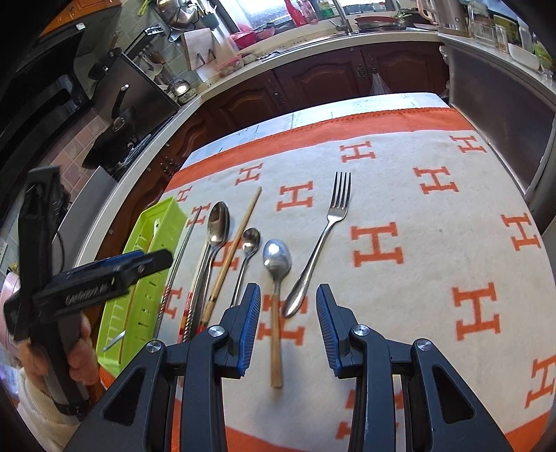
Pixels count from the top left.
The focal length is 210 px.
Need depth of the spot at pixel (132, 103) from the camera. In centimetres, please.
I'd estimate 60.2 cm.

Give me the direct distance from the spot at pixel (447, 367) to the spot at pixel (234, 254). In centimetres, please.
I'd say 23.8 cm.

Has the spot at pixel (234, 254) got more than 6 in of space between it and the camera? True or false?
true

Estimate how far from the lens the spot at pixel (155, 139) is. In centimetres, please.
Estimated at 55.3 cm.

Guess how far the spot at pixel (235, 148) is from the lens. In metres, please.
Maybe 0.421 m.

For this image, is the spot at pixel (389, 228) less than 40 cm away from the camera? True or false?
true

